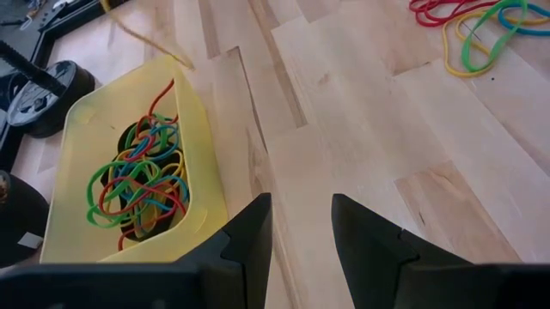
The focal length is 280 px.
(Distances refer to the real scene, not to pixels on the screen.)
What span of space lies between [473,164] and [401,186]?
0.166 ft

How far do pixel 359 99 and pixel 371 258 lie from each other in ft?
0.66

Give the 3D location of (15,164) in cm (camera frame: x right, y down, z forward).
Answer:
(-36.9, 1.0, 38.7)

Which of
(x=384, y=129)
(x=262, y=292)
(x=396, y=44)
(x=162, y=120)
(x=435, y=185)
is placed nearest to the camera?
(x=262, y=292)

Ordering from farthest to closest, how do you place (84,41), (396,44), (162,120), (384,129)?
(84,41), (162,120), (396,44), (384,129)

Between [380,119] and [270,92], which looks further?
[270,92]

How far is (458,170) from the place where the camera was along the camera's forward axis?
0.20 metres

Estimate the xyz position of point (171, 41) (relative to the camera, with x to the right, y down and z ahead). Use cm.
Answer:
(-15.4, -16.8, 40.2)

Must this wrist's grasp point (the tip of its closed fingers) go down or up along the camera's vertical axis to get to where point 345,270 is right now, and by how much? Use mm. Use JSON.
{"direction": "down", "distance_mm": 18}

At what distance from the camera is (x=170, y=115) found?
1.084 feet

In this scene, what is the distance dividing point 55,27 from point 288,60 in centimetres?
51.7

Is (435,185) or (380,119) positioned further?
(380,119)

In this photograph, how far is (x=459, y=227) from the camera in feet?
0.59

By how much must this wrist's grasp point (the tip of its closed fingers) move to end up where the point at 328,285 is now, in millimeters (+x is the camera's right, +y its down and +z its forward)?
(25, 69, 80)

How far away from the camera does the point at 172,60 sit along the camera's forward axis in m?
0.27

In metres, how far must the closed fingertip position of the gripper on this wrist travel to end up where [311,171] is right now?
0.13

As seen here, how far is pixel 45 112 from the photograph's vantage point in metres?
0.37

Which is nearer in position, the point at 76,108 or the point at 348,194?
the point at 348,194

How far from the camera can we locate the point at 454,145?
0.20m

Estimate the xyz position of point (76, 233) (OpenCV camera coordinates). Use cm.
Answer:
(-16.4, 6.2, 22.5)

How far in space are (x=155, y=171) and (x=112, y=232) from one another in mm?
66

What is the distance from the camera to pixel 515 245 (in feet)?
0.55

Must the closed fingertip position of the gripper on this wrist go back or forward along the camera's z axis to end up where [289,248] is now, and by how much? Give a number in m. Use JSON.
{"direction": "forward", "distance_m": 0.101}

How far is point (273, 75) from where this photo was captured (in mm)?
301

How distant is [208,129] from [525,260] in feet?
0.88

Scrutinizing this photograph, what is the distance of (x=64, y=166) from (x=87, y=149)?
3.3cm

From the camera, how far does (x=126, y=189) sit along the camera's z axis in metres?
0.25
